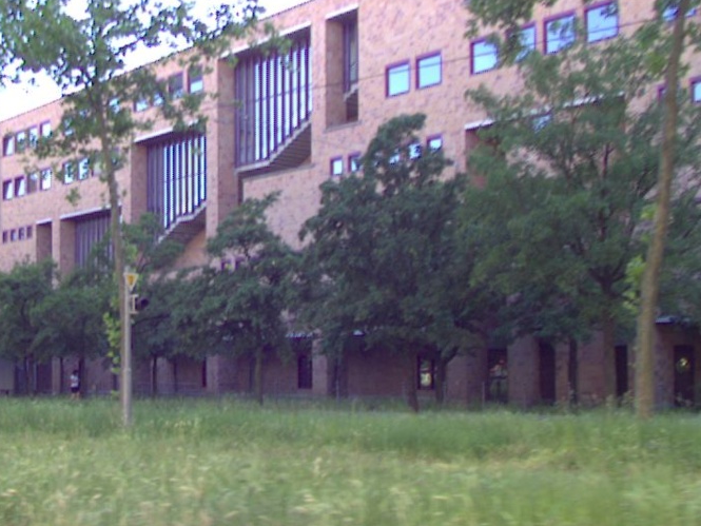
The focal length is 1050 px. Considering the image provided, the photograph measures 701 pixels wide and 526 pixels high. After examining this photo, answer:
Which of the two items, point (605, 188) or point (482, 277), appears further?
point (605, 188)

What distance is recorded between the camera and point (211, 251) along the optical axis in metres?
35.7

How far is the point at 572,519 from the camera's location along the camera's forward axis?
23.8ft

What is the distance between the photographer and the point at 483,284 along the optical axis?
28910 mm

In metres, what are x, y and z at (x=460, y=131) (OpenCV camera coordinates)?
(4.63, -5.68, 50.01)

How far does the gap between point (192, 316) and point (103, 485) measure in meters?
26.8

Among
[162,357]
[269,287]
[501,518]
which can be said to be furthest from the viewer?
[162,357]

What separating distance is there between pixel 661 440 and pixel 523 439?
5.98 feet

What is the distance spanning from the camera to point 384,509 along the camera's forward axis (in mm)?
6658

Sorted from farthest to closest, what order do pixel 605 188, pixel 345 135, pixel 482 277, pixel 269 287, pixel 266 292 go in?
pixel 345 135 > pixel 269 287 > pixel 266 292 > pixel 605 188 > pixel 482 277

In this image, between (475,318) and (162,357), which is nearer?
(475,318)

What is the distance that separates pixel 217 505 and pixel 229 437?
36.3 feet

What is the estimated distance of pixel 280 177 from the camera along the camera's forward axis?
188 feet

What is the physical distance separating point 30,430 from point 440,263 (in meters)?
16.9

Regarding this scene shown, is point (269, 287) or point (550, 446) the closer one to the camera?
point (550, 446)

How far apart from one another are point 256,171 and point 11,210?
83.4 feet

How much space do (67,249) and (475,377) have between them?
114ft

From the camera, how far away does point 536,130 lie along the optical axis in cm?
3092

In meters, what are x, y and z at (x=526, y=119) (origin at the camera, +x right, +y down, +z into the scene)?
(4.56, -3.71, 30.55)

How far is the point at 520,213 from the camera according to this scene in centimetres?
2984

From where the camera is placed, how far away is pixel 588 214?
102ft

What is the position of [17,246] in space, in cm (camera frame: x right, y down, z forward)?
(-2466, -138, 7558)

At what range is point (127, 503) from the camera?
7846 millimetres
